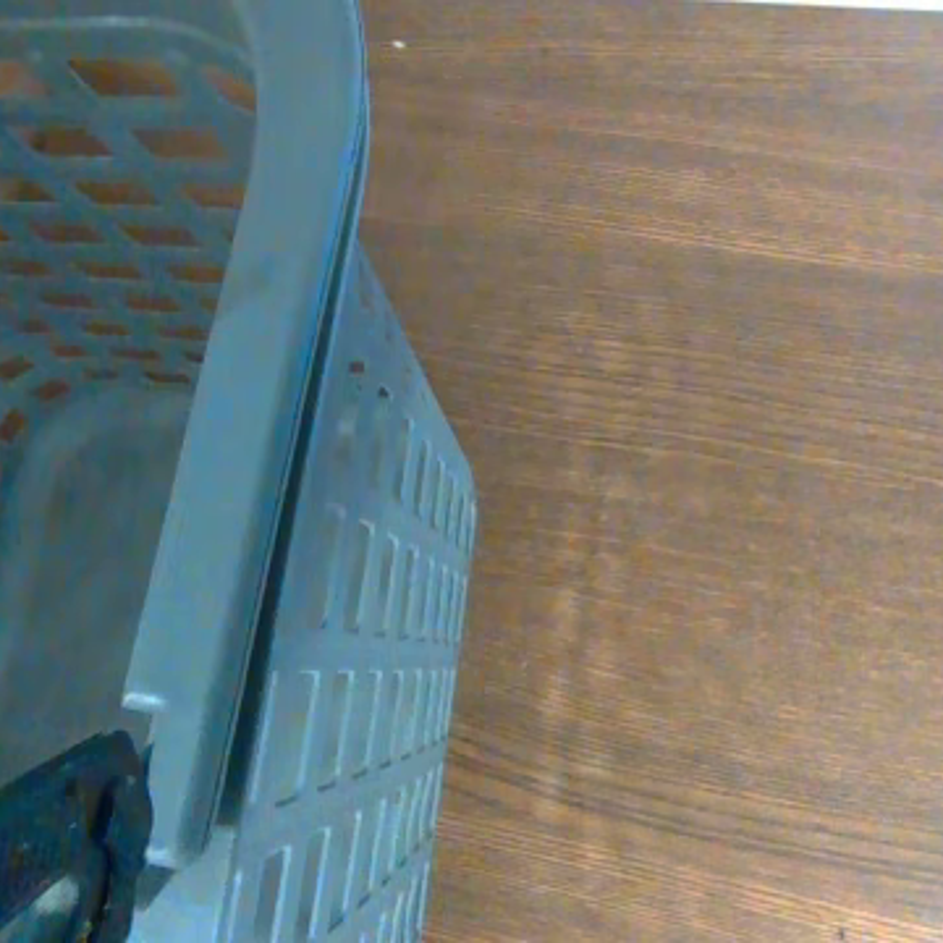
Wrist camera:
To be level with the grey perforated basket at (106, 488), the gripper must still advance two hundred eighty-one millimetres.
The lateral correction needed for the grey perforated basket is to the left.
